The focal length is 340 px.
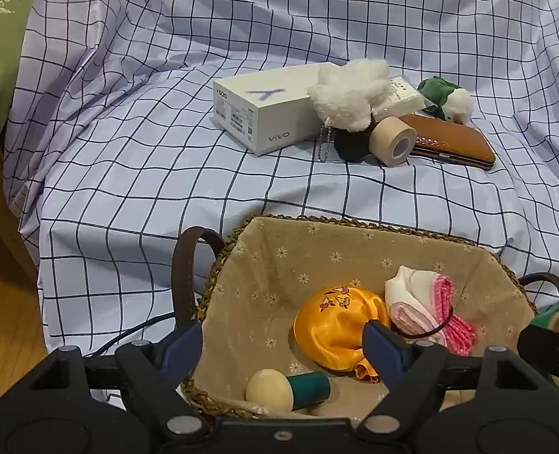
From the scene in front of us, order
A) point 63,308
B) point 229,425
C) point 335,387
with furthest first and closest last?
point 63,308, point 335,387, point 229,425

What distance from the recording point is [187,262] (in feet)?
0.580

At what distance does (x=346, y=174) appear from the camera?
293 mm

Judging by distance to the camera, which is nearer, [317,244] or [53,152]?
[317,244]

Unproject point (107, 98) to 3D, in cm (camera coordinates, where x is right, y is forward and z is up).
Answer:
(-22.8, 38.2, 17.5)

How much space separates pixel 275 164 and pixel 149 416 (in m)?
0.280

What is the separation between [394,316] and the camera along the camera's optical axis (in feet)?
0.714

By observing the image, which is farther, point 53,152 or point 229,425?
point 53,152

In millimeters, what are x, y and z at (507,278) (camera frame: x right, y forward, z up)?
(187, 226, -39)

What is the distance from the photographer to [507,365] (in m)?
0.073

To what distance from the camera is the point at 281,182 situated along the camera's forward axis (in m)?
0.291

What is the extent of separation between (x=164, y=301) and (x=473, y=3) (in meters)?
0.650

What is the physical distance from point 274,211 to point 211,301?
113 millimetres

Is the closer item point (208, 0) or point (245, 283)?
point (245, 283)

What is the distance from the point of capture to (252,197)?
276mm

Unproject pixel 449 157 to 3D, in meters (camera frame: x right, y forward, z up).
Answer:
(0.192, 0.339, 0.081)

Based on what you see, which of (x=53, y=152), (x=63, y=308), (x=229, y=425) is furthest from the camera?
(x=53, y=152)

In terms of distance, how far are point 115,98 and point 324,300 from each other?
0.371 m

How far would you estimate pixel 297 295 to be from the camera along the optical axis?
0.937 feet

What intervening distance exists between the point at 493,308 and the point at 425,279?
72mm

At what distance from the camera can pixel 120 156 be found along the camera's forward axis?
320 mm

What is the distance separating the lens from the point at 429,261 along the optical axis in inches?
10.53

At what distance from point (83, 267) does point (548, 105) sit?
0.668 metres
